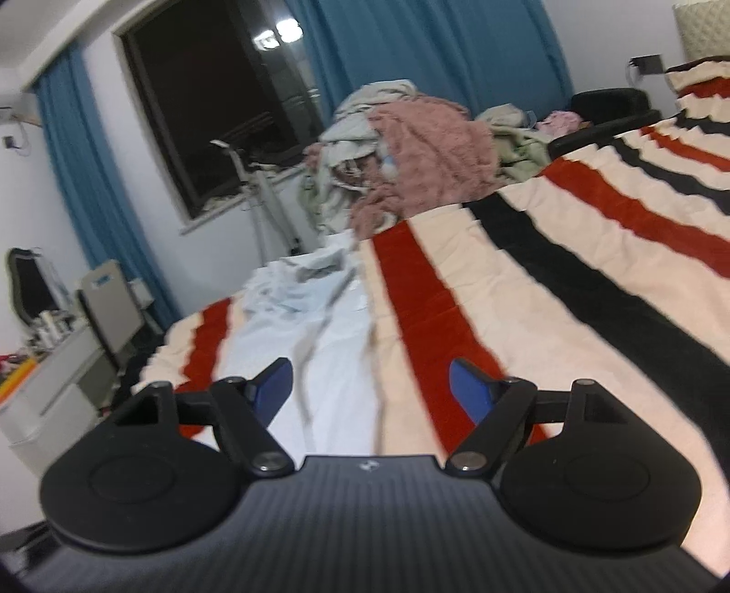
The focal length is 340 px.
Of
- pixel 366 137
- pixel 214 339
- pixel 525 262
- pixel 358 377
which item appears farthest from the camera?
pixel 366 137

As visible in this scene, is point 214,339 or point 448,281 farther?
point 214,339

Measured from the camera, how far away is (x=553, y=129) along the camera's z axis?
1.239 metres

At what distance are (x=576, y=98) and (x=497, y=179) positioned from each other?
37.08 inches

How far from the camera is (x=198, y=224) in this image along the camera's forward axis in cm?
172.5

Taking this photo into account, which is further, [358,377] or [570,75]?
[570,75]

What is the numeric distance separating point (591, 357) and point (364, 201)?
42.93 inches

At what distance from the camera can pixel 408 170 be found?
1099 mm

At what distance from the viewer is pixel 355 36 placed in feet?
4.468

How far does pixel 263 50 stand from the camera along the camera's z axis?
59.15 inches

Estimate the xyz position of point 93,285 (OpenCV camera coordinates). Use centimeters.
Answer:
(-115.8, 0.8, 105.8)

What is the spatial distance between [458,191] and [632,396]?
3.254 ft

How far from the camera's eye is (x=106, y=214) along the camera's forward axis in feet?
4.921

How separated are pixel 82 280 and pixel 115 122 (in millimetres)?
1117

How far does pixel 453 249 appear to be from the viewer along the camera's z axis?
55.2 centimetres

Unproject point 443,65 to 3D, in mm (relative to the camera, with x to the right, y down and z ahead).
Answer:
(375, -1136, 1469)

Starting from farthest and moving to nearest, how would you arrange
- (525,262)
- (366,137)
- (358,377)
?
(366,137)
(525,262)
(358,377)

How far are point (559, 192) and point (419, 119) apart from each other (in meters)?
0.722

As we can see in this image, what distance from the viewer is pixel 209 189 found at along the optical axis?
1.767 m

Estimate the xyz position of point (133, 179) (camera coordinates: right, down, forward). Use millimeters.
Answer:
(-1411, -617, 1580)

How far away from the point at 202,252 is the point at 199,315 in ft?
4.196

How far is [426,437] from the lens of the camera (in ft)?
0.895

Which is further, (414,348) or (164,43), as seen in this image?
(164,43)
